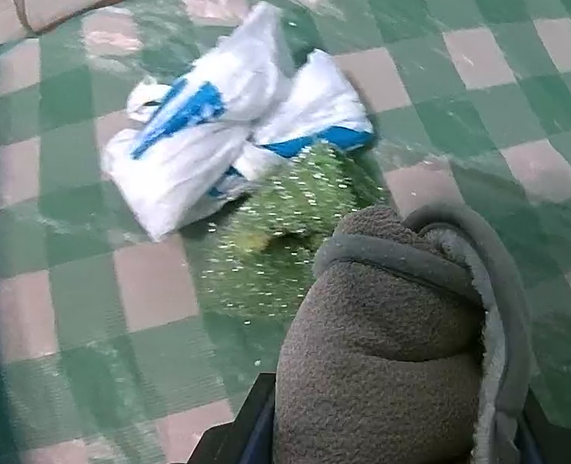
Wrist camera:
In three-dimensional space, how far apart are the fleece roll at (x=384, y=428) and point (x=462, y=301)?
I get 0.033 m.
